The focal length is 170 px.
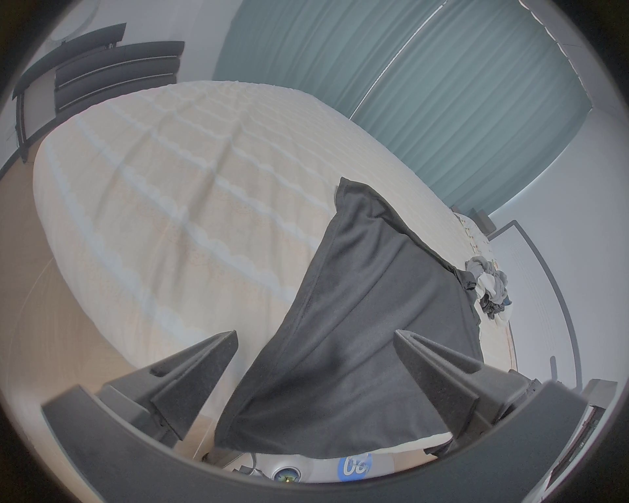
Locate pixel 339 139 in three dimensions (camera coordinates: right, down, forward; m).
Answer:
(0.089, -0.392, 0.524)

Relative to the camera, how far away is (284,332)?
13.8 cm

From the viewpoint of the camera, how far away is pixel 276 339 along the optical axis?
13.2cm

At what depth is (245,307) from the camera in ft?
0.443

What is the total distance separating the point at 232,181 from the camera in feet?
0.634

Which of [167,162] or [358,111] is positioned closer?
[167,162]

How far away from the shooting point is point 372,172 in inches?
19.11

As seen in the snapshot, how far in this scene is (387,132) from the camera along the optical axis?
1.231 m

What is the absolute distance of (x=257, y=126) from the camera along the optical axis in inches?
11.78

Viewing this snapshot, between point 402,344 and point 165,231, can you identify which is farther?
point 165,231

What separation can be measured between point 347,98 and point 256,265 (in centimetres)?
166.3

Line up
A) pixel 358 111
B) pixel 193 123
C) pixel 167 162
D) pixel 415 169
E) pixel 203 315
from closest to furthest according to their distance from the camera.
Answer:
pixel 203 315 → pixel 167 162 → pixel 193 123 → pixel 358 111 → pixel 415 169

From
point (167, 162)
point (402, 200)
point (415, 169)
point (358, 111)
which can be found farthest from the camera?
point (415, 169)

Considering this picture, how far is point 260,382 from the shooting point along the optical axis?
10.7cm

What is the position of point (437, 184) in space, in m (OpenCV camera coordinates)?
(1.183, -0.647, 1.350)

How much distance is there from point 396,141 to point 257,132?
148.1cm

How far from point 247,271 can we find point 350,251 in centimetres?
13.8

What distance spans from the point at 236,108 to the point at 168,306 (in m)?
0.431

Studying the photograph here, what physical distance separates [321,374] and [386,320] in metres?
0.110

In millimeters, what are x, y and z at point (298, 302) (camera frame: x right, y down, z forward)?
(-15, 49, 160)

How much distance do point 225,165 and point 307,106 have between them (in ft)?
2.310

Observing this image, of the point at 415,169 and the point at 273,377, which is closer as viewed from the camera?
the point at 273,377

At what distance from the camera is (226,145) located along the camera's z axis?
0.217 meters
